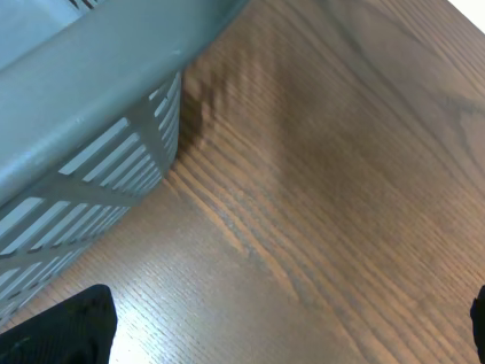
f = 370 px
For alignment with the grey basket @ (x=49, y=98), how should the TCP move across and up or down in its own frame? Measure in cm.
5.1 centimeters to the left, then 5.2 centimeters up.
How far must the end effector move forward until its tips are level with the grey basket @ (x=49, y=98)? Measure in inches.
Approx. 0.3 inches.
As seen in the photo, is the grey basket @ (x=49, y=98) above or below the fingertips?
Above.
